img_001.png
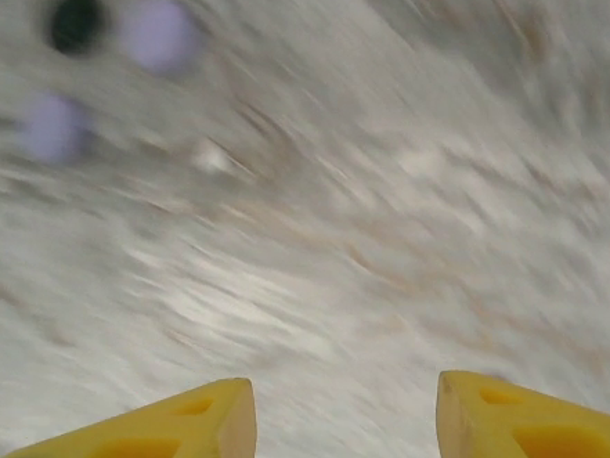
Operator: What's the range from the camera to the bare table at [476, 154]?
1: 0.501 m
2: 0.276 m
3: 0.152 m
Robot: 2
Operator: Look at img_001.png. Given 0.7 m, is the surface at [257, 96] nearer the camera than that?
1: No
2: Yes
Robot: 2
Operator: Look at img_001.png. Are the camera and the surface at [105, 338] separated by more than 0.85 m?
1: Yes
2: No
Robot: 2
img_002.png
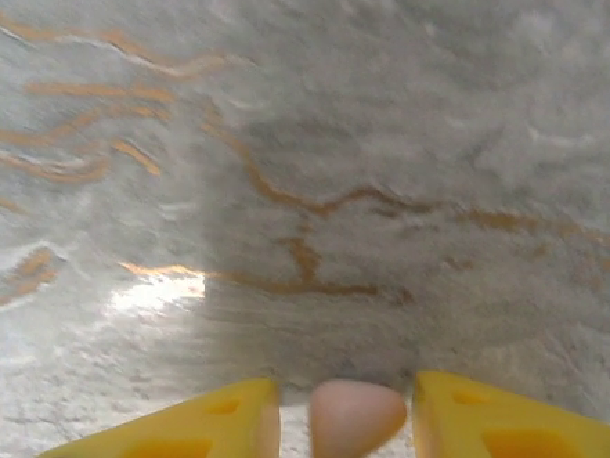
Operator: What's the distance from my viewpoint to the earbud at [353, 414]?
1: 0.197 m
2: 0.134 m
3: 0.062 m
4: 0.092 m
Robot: 4
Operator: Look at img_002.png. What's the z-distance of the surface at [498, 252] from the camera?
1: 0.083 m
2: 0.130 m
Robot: 1
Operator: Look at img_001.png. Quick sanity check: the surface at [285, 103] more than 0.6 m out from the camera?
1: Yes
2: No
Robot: 2
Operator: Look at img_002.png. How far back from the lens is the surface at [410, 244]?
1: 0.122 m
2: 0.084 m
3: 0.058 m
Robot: 2
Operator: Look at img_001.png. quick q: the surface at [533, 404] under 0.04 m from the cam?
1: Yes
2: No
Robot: 2
